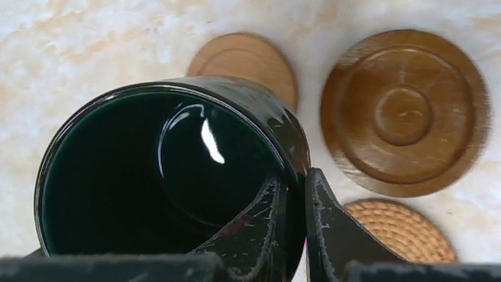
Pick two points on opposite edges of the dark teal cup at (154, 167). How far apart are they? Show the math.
Physical size ≈ 8.3 cm
Endpoints: (44, 157), (302, 182)
Apparent size = √((302 − 44)² + (182 − 157)²) = 259 px
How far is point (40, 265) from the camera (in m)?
0.033
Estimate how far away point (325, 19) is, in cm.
28.5
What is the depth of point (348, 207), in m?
0.292
